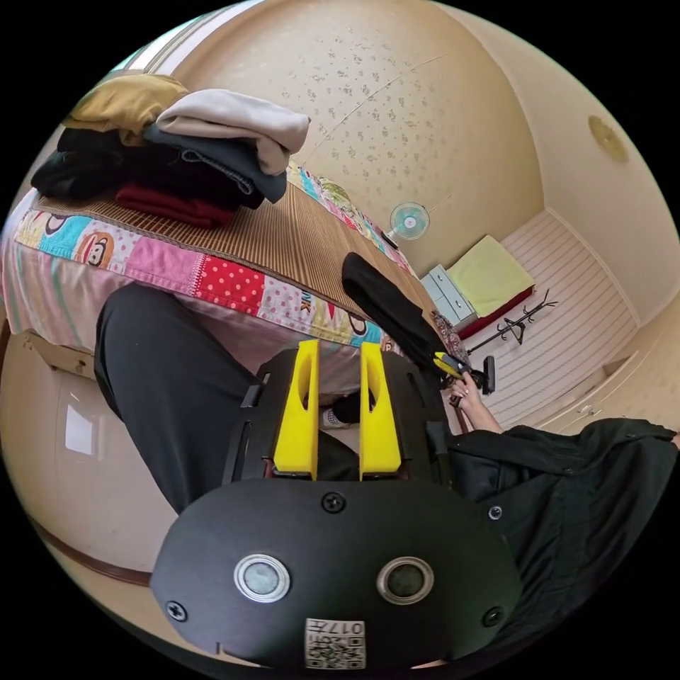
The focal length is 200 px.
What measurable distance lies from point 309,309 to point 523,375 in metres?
2.95

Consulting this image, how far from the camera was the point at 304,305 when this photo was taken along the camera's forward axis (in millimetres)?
442

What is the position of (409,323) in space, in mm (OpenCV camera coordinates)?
(235, -87, 694)

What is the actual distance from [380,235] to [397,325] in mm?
1489

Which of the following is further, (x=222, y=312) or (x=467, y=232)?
(x=467, y=232)

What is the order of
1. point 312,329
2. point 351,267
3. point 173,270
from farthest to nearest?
1. point 351,267
2. point 312,329
3. point 173,270

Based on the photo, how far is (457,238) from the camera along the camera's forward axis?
7.245ft

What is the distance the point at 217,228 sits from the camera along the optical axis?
35.8 cm

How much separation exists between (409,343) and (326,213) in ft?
2.85

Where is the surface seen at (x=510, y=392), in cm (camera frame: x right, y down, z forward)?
(224.6, 59.5, 211.6)

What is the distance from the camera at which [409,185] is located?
1.59 m

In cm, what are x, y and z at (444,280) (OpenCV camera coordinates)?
(136.4, -90.8, 243.0)

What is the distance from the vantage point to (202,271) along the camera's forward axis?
287 mm

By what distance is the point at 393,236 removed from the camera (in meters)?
1.93

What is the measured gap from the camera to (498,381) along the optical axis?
223.7cm

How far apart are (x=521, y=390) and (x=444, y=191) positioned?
262.5 cm

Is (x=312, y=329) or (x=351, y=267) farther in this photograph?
(x=351, y=267)

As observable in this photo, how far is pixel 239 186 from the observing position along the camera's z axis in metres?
0.28

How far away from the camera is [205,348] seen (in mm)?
215

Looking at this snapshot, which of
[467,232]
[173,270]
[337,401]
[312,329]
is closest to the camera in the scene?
[173,270]

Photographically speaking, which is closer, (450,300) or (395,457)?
(395,457)

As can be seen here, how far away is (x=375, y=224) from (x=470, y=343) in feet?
6.72

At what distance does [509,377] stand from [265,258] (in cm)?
303.7
